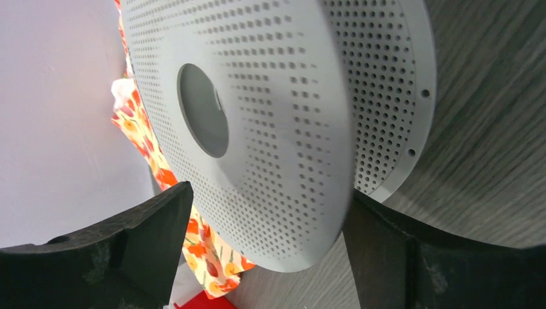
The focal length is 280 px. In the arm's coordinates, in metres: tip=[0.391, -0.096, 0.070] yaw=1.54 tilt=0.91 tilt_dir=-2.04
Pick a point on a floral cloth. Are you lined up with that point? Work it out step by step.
Floral cloth: at (215, 278)
Where the gripper would land if lowered straight down: (263, 191)
Gap right in the image ≈ -0.159 m
Gap up in the image ≈ -0.269 m
Image right, in the arm's axes = (cos(yaw), sin(yaw)) = (cos(1.54), sin(1.54)) = (0.031, 1.000)
Image up, in the arm's axes = (-sin(yaw), cos(yaw)) = (-1.000, 0.031)
Move = gap right × image right + gap up × image up = -0.159 × (0.031, 1.000) + (-0.269) × (-1.000, 0.031) = (0.264, -0.167) m
New position = tip + move = (0.391, -0.096) + (0.264, -0.167) = (0.655, -0.263) m
Length of the move = √(0.264² + (-0.167)²) = 0.312 m
Lined up (within 0.02 m)? 0.312 ≥ 0.02, so no
